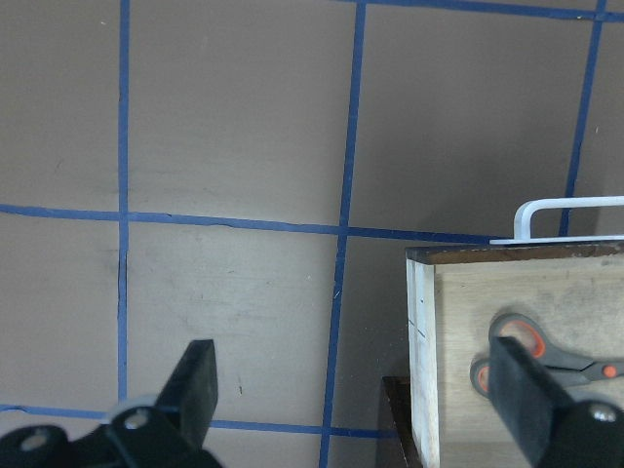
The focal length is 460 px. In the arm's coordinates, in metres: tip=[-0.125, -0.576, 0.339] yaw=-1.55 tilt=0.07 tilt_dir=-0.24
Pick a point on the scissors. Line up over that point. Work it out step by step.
Scissors: at (572, 370)
Where the gripper would land: (332, 224)
Offset right in the image ~ 0.206 m
Offset up in the image ~ -0.115 m
Image right, in the arm's axes = (cos(yaw), sin(yaw)) = (cos(-1.55), sin(-1.55)) = (0.021, -1.000)
Image up, in the arm's axes = (-sin(yaw), cos(yaw)) = (1.000, 0.021)
Move = offset right * image right + offset up * image up = 0.206 * (0.021, -1.000) + (-0.115) * (1.000, 0.021) = (-0.111, -0.208) m
Goal = tip + move = (-0.125, -0.576) + (-0.111, -0.208) = (-0.236, -0.784) m
Length of the move = sqrt((-0.111)**2 + (-0.208)**2) = 0.236 m
Lined up before the move (within 0.02 m)? 0.236 >= 0.02, so no
